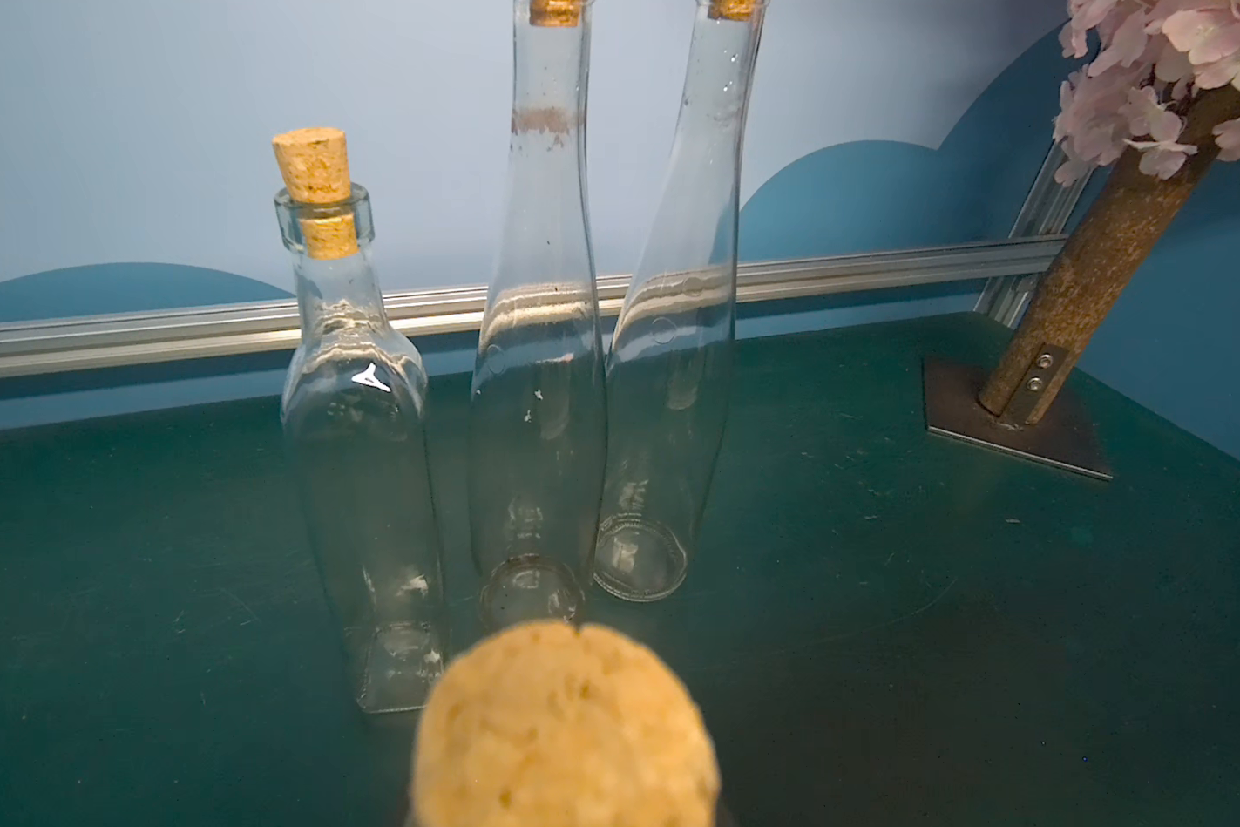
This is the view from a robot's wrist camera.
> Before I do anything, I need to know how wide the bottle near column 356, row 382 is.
51 mm
